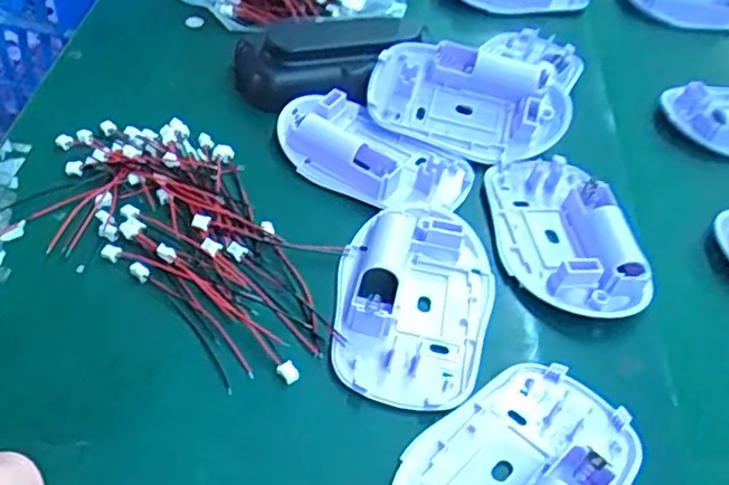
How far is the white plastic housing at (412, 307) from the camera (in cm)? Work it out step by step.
Opposite edges: (412, 203), (412, 411)
Real size ≈ 8.2 cm
Apparent size = 411 − 203 = 208 px
Focal length ≈ 700 px
Distance from the camera = focal length × real size / apparent size = 700 × 8.2 / 208 = 27.6 cm
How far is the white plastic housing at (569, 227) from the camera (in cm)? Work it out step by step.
Opposite edges: (498, 260), (648, 261)
Real size ≈ 6.5 cm
Apparent size = √((648 − 498)² + (261 − 260)²) = 150 px
Distance from the camera = focal length × real size / apparent size = 700 × 6.5 / 150 = 30.3 cm
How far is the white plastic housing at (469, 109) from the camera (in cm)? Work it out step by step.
Opposite edges: (369, 81), (569, 126)
Real size ≈ 10.1 cm
Apparent size = √((569 − 369)² + (126 − 81)²) = 205 px
Distance from the camera = focal length × real size / apparent size = 700 × 10.1 / 205 = 34.5 cm
